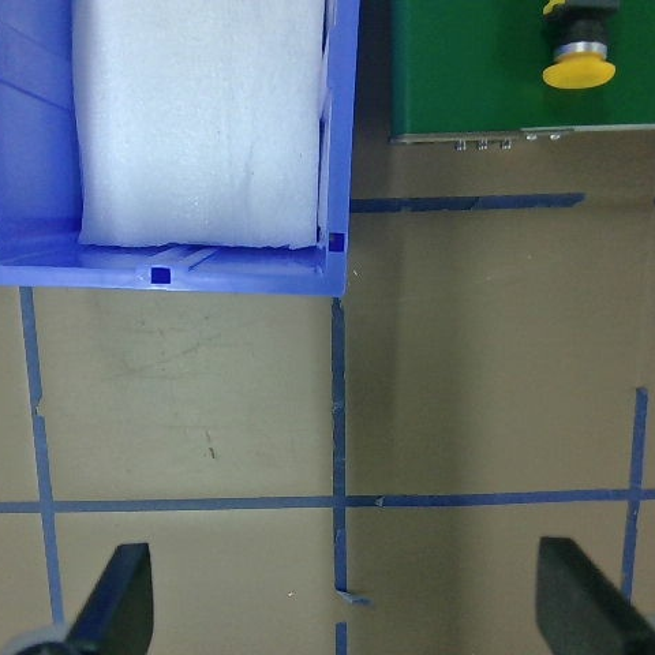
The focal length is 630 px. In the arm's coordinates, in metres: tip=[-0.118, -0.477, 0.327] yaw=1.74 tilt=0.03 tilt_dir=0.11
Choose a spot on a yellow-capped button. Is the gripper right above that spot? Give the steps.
Yellow-capped button: at (579, 68)
Going straight down, the gripper lands at: (310, 341)
Error right in the picture ~ 0.157 m
Error up in the picture ~ 0.174 m
Picture right, in the arm's axes = (cos(yaw), sin(yaw)) = (cos(1.74), sin(1.74)) = (-0.168, 0.986)
Picture up, in the arm's axes = (-sin(yaw), cos(yaw)) = (-0.986, -0.168)
Move = error right * picture right + error up * picture up = 0.157 * (-0.168, 0.986) + 0.174 * (-0.986, -0.168) = (-0.198, 0.126) m
Goal = tip + move = (-0.118, -0.477) + (-0.198, 0.126) = (-0.316, -0.351) m
Distance to move = sqrt((-0.198)**2 + 0.126**2) = 0.235 m
Lined up (within 0.02 m)? 0.235 >= 0.02, so no
